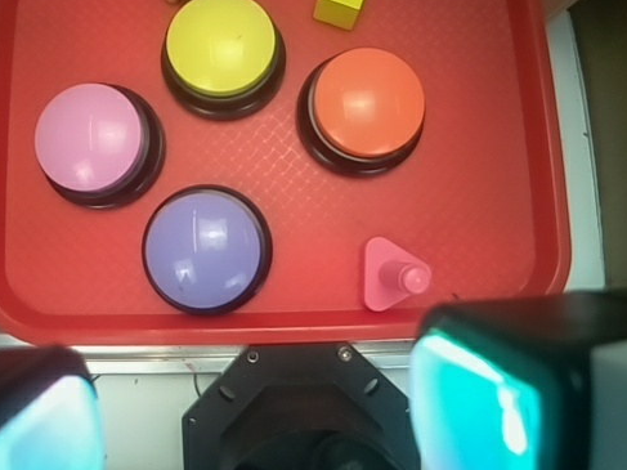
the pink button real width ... 2.7 inches
